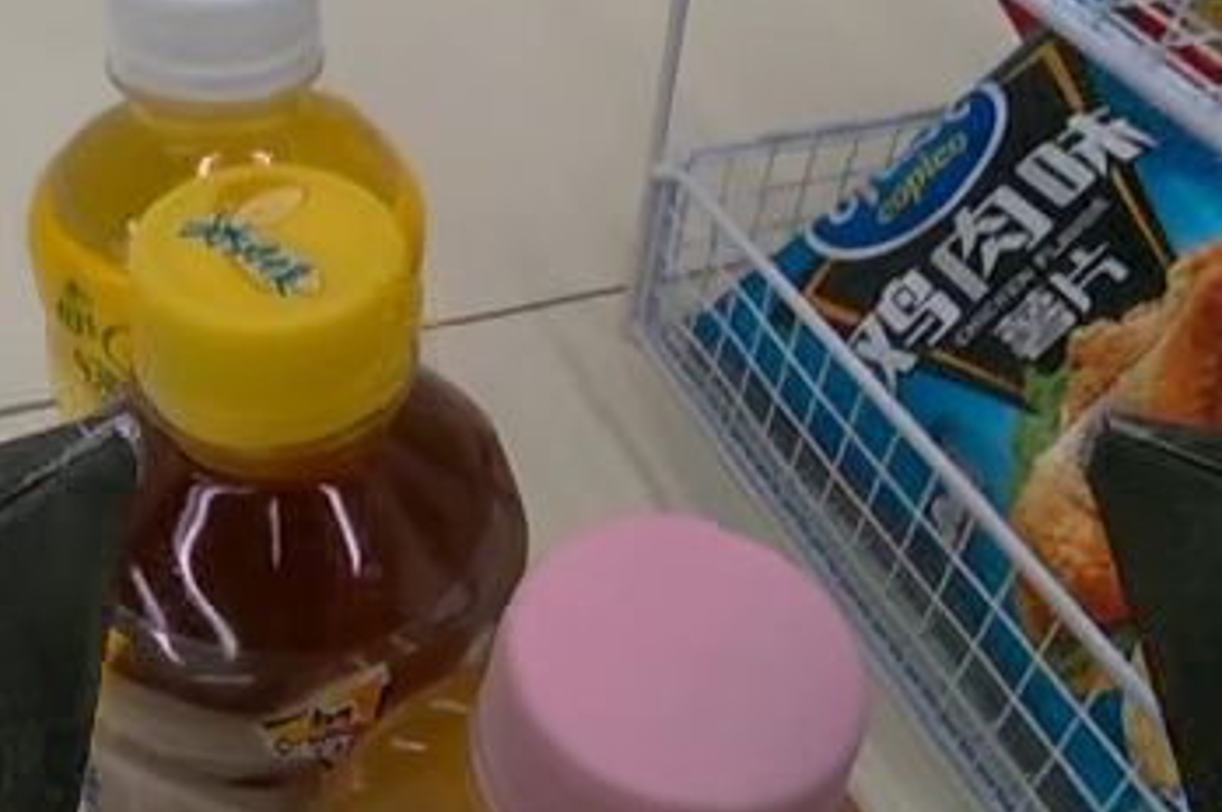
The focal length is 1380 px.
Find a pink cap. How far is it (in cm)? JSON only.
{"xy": [660, 719], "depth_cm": 9.8}
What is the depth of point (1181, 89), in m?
0.190
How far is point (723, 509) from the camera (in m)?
0.324
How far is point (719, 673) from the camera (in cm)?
10.1
